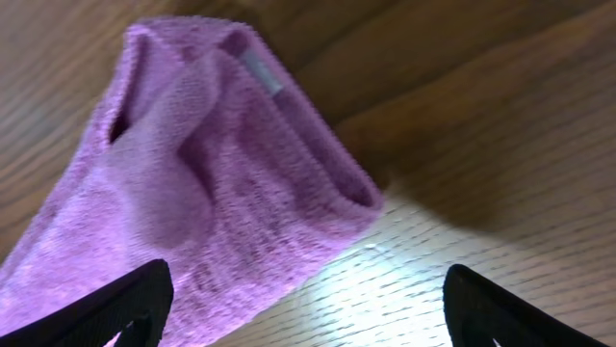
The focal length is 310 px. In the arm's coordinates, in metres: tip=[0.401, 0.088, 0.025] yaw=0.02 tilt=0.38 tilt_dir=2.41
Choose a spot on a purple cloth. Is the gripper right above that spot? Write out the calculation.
Purple cloth: pixel (215, 183)
Going straight down, the gripper lands at: (317, 264)
Error right in the picture ≈ -0.044 m
Error up in the picture ≈ 0.025 m
Picture right, in the arm's axes = (cos(yaw), sin(yaw)) = (cos(0.02), sin(0.02)) = (1.000, 0.020)
Picture up, in the arm's axes = (-sin(yaw), cos(yaw)) = (-0.020, 1.000)
Move = error right × picture right + error up × picture up = -0.044 × (1.000, 0.020) + 0.025 × (-0.020, 1.000) = (-0.044, 0.024) m
Goal = tip + move = (0.401, 0.088) + (-0.044, 0.024) = (0.357, 0.112) m
Length of the move = √((-0.044)² + 0.024²) = 0.050 m
Lined up (within 0.02 m)? 0.050 ≥ 0.02, so no
